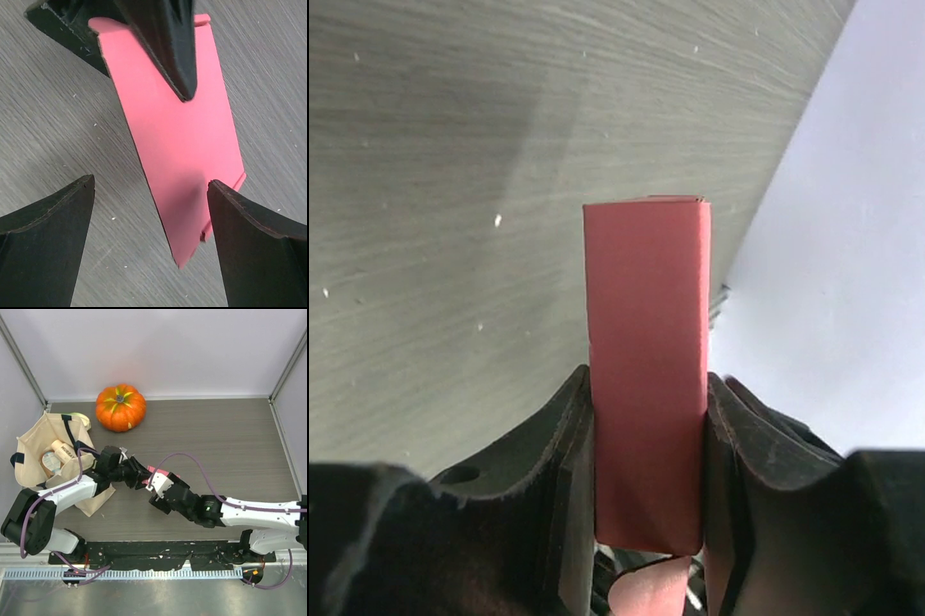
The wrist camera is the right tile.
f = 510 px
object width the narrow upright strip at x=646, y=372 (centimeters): 2.4
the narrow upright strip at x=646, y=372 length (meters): 0.076
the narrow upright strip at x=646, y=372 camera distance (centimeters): 10.6
